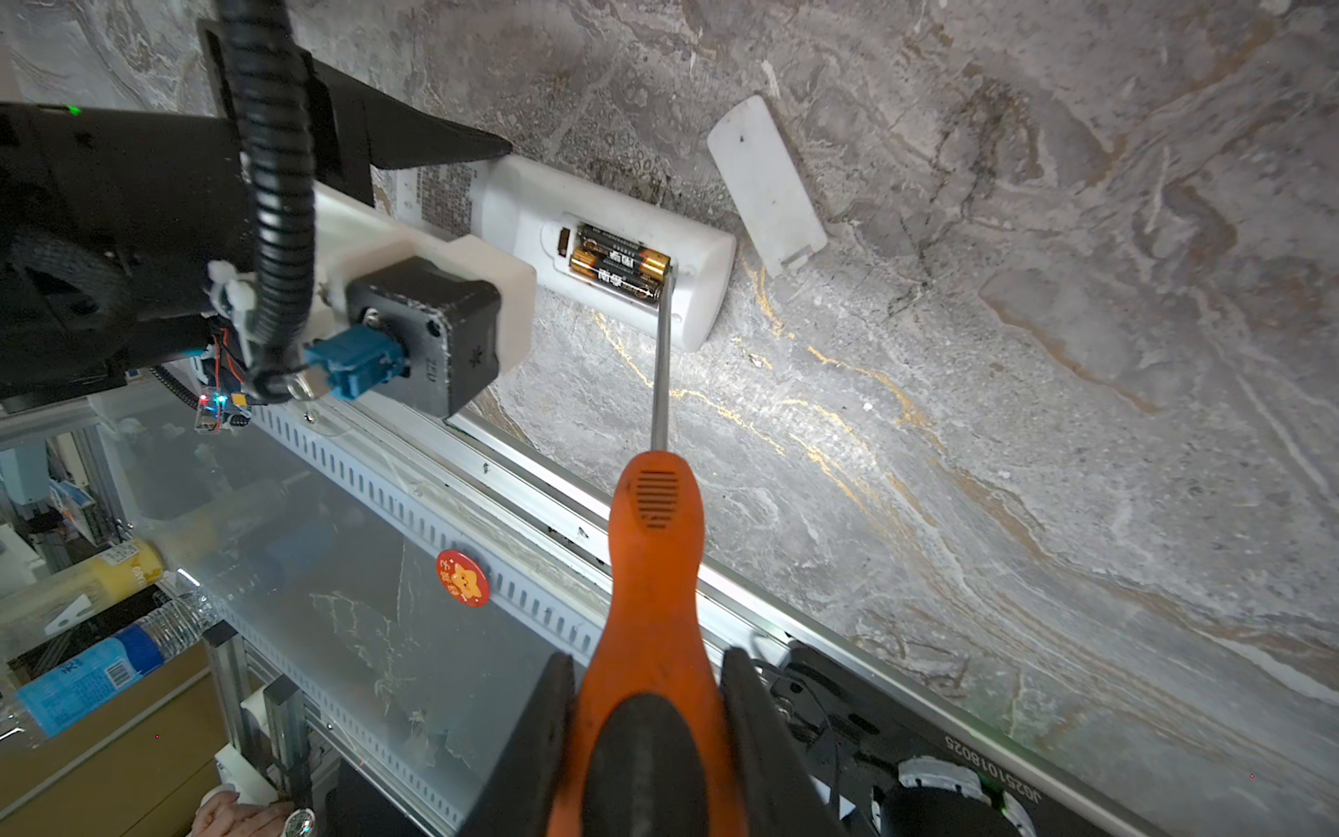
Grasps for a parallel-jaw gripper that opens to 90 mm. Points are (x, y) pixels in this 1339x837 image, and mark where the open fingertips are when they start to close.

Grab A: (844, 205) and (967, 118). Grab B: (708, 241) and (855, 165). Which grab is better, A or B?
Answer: B

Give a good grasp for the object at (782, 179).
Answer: [[717, 225], [825, 149]]

